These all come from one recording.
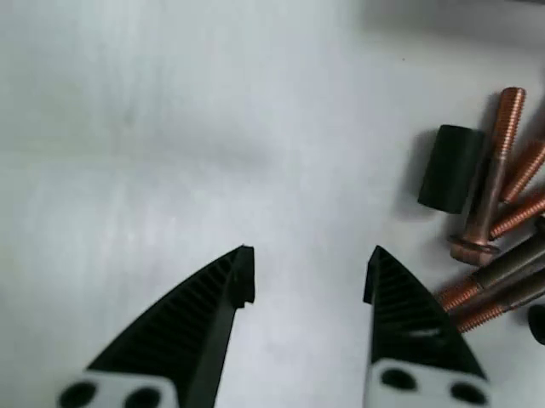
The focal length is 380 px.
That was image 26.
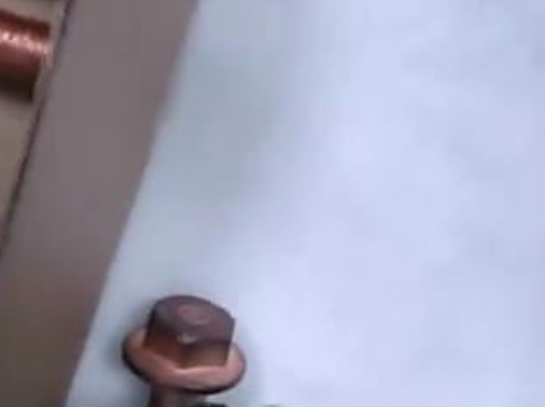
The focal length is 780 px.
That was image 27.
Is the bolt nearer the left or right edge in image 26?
right
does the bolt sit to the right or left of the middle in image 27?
left
